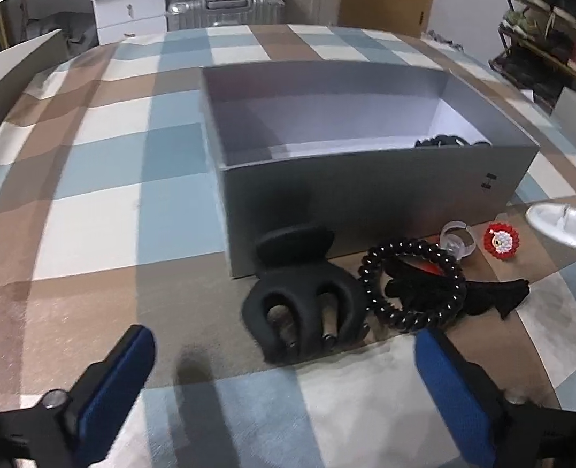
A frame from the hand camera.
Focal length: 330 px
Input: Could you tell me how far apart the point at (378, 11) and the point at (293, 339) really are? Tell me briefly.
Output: Approximately 234.9 cm.
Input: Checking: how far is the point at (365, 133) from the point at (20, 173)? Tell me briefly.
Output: Estimated: 26.8 cm.
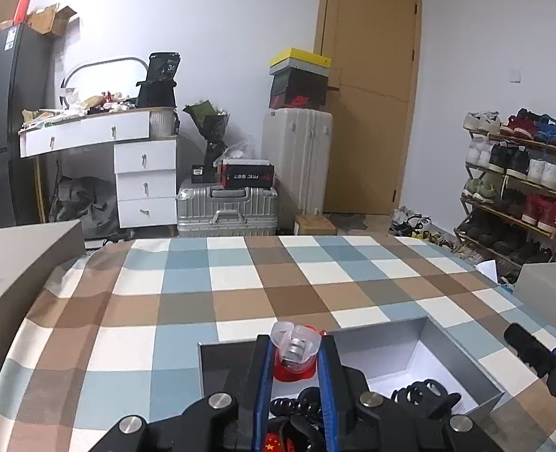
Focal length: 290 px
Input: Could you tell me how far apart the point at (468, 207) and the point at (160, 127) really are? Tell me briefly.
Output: Approximately 187.8 cm.
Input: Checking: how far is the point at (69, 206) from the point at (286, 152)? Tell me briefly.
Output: Estimated: 130.9 cm.
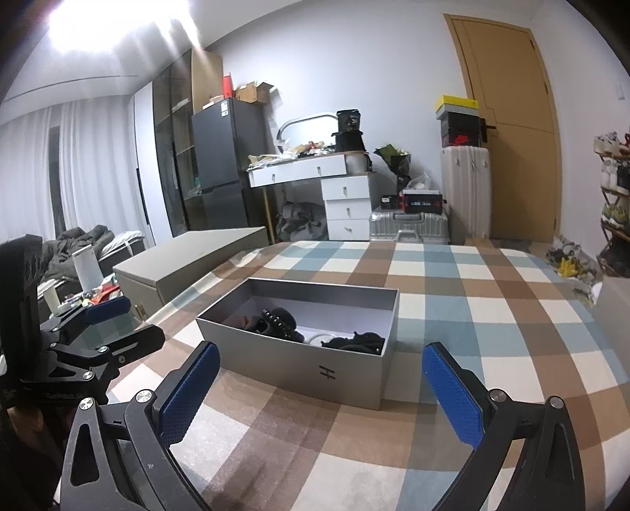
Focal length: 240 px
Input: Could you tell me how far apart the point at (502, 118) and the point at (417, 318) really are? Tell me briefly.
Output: Approximately 212.5 cm.
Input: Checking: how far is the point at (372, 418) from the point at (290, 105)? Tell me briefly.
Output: Estimated: 241.6 cm.
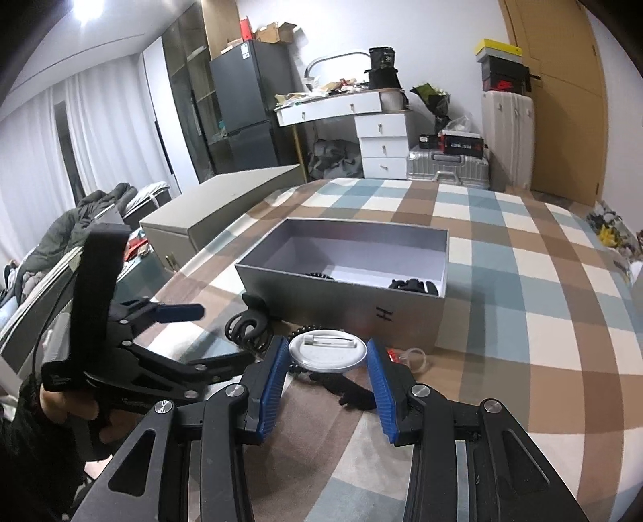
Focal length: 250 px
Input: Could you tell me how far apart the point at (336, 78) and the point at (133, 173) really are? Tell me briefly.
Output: Approximately 253.6 cm.
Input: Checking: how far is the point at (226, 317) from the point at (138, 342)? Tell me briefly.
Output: Estimated: 13.8 cm.
